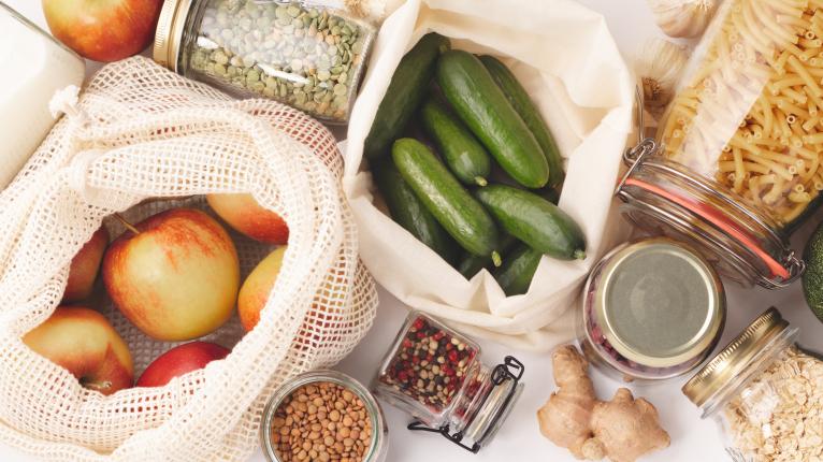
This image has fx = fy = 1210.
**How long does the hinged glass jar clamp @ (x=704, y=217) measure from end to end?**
11.3 centimetres

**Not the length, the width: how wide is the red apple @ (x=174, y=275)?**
7.6 centimetres

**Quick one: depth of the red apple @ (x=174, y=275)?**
68.9 centimetres

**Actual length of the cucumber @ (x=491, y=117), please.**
9.6 centimetres

